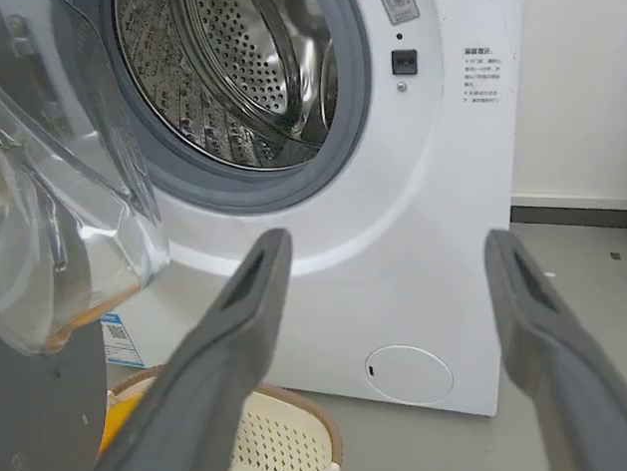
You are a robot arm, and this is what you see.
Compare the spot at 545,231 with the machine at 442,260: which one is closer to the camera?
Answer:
Looks like the machine at 442,260.
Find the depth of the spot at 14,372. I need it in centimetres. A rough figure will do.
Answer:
Roughly 28 centimeters from the viewpoint.
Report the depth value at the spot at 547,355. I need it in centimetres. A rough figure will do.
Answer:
Its depth is about 8 centimeters.
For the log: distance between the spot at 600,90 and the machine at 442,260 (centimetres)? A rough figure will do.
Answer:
About 55 centimeters.
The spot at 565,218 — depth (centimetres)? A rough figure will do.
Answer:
I'd say 95 centimeters.
